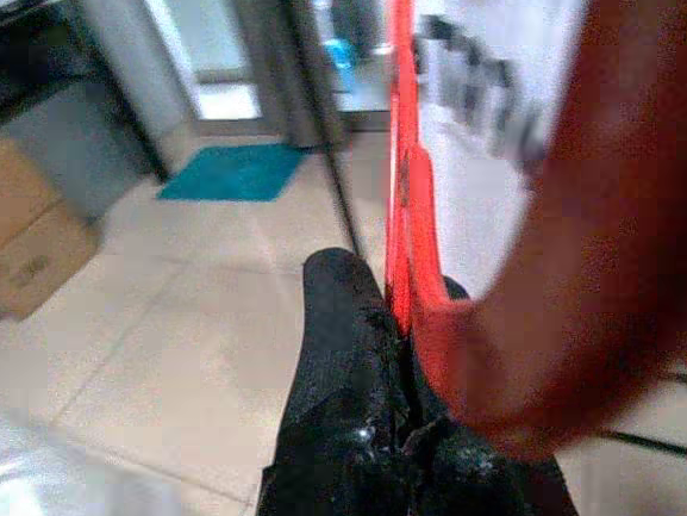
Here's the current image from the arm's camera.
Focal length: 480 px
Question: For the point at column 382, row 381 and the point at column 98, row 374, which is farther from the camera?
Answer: The point at column 98, row 374

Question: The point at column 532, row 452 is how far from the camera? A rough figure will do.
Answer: 5 cm

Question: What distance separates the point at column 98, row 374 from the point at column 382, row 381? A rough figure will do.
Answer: 117 cm

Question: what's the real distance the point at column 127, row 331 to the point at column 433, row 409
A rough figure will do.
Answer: 120 cm

